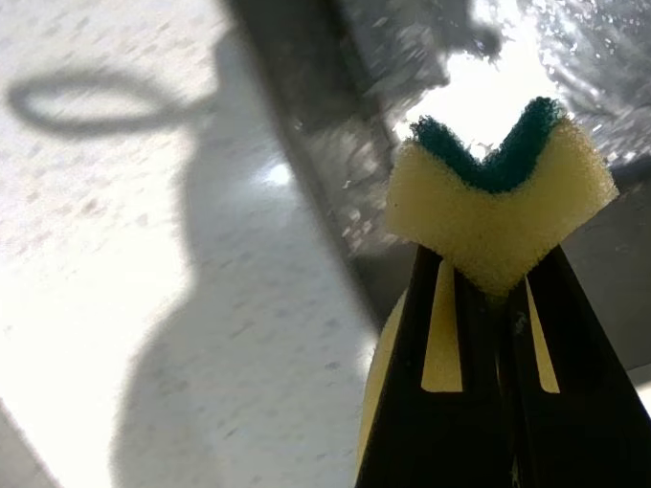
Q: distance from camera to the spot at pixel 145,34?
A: 9 inches.
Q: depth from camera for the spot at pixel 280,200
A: 10 inches.
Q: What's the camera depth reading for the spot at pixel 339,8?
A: 16 inches.
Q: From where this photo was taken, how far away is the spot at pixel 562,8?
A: 16 inches.
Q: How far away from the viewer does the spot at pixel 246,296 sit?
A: 10 inches.
